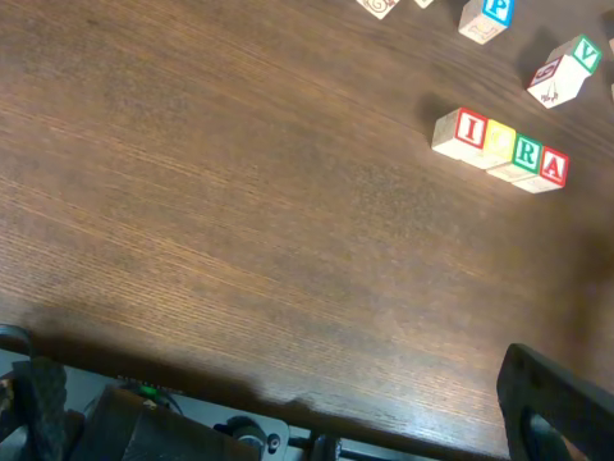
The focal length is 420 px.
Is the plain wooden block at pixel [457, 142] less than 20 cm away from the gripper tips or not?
no
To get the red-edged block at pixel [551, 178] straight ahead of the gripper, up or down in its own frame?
down
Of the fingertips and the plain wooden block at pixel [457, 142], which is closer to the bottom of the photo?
the fingertips
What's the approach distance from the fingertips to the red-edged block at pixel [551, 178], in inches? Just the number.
11.0
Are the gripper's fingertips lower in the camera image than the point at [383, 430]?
no
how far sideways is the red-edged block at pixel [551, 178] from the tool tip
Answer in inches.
right 9.9
